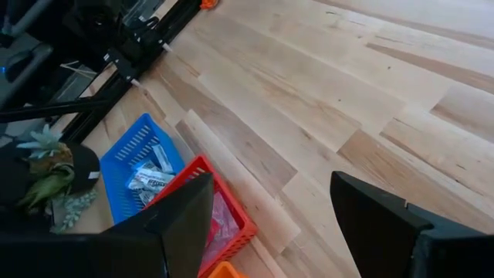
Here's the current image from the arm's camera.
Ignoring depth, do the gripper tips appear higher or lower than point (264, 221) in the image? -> higher
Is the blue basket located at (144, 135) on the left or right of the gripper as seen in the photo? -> left
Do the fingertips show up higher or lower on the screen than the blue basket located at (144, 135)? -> lower
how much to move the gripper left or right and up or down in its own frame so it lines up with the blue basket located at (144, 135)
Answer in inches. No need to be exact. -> 7 in left; 3 in down
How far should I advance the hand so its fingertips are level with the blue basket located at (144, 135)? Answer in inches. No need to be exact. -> 12 in
